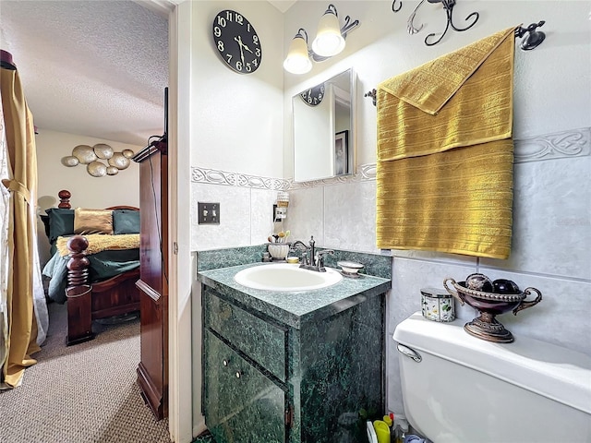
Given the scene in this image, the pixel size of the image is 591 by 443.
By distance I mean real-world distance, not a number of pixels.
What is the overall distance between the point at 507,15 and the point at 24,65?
306 centimetres

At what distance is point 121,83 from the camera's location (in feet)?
7.00

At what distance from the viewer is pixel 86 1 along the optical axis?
1297mm

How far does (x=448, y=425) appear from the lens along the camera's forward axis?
70 centimetres

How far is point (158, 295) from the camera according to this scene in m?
1.28

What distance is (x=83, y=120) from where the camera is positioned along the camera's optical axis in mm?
2947

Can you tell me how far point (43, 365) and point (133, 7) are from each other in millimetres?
2422

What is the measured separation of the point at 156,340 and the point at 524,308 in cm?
159

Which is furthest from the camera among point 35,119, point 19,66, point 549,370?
point 35,119

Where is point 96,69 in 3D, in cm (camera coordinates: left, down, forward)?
(160, -122, 193)

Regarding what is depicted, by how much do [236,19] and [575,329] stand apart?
1888 millimetres

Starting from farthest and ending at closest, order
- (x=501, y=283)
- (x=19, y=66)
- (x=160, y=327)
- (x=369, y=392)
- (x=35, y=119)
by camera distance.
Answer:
(x=35, y=119) > (x=19, y=66) > (x=160, y=327) > (x=369, y=392) > (x=501, y=283)

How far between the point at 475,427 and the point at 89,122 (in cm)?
428

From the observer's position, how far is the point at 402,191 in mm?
940

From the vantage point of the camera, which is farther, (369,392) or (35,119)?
(35,119)

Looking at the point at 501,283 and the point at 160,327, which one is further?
the point at 160,327

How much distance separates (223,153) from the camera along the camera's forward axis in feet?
4.10

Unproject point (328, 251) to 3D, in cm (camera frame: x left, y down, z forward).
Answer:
(-16, 15, 120)

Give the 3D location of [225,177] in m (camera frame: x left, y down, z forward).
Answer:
(0.37, -0.23, 1.25)

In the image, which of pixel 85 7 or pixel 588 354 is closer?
pixel 588 354

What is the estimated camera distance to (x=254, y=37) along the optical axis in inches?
54.3

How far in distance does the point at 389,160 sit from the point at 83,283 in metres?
2.58

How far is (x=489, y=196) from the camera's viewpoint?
74cm
